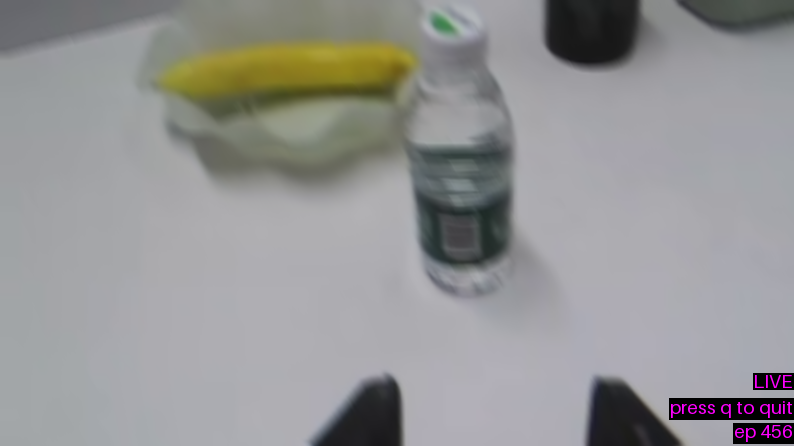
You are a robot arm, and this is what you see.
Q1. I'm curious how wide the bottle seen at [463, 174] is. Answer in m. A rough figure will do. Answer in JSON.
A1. {"value_m": 0.06}

